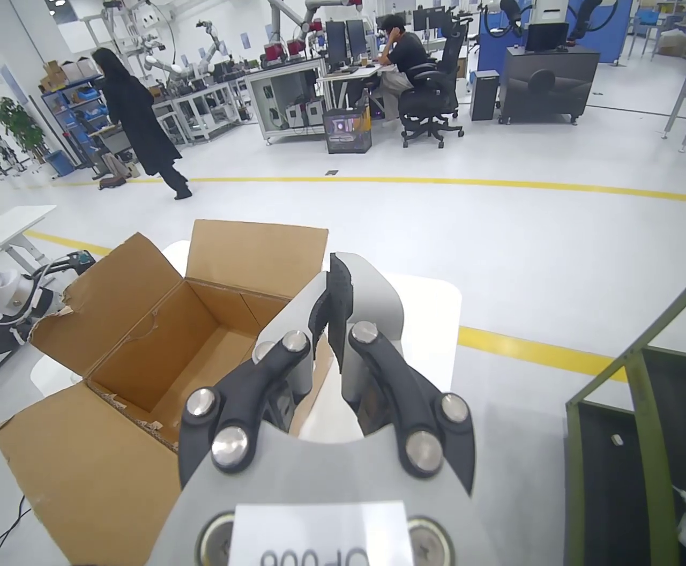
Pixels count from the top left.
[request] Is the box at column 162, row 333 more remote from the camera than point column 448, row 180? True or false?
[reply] false
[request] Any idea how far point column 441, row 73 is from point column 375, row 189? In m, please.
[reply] About 1.43 m.
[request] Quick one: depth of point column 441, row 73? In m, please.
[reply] Close to 2.43 m.
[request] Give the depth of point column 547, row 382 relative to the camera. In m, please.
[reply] About 0.92 m.
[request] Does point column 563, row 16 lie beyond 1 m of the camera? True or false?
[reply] true
